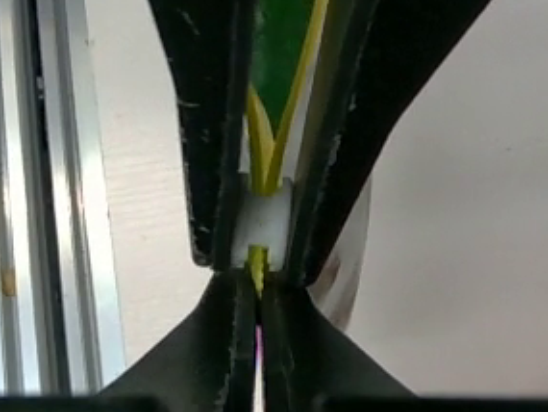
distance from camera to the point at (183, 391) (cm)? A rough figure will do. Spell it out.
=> eight centimetres
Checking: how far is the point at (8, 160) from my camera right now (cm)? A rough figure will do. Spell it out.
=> forty-two centimetres
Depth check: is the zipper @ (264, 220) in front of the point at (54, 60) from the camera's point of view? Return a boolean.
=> true
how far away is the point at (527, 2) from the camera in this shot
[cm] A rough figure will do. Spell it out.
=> forty-one centimetres
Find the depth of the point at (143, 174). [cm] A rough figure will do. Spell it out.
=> forty-one centimetres
